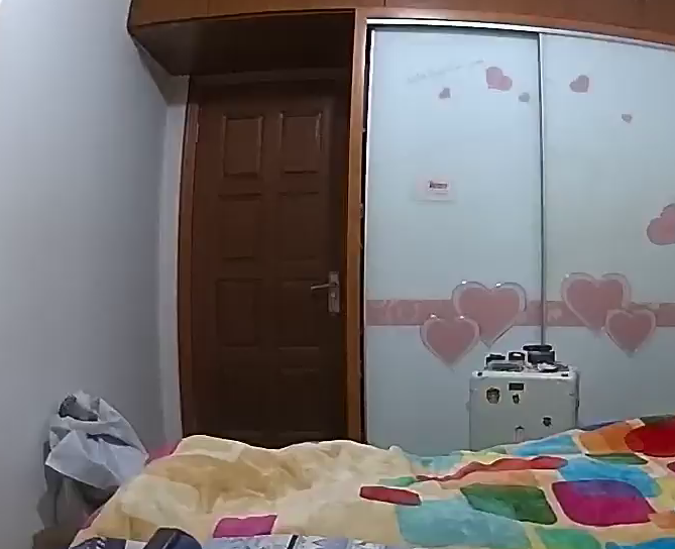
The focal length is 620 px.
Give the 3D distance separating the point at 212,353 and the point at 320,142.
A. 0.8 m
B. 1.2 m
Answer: B
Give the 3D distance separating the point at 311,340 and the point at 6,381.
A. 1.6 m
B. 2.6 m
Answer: A
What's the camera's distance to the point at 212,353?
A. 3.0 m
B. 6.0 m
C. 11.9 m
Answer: A
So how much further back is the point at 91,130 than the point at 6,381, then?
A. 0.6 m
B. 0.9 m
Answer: A
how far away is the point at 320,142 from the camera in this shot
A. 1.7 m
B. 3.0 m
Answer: B
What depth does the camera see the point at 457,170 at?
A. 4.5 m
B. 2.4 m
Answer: B
